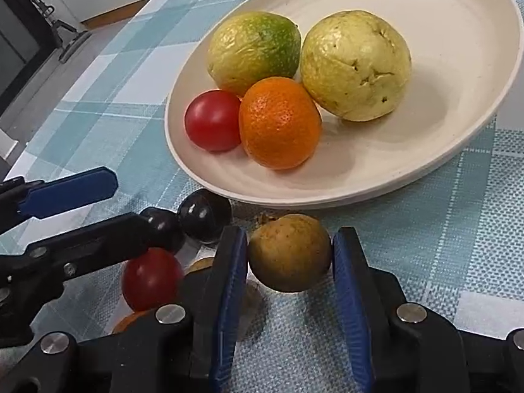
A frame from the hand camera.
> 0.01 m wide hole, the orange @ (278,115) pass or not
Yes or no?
No.
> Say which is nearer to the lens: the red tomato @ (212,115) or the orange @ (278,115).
The orange.
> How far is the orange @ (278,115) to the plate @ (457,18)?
About 0.122 m.
